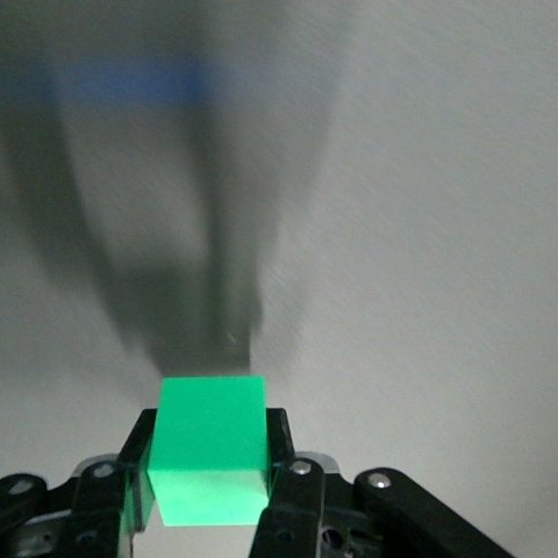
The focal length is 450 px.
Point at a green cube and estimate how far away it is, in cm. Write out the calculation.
Location: (209, 449)
Edge pixels: (206, 376), (209, 524)
Size in the image = sqrt((209 - 206)^2 + (524 - 376)^2) = 148 px
Actual size: about 4.6 cm
Depth = focal length * actual size / size in the image = 450 * 4.6 / 148 = 14.0 cm
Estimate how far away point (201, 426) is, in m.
0.137
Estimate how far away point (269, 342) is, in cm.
16.4
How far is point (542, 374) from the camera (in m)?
0.189
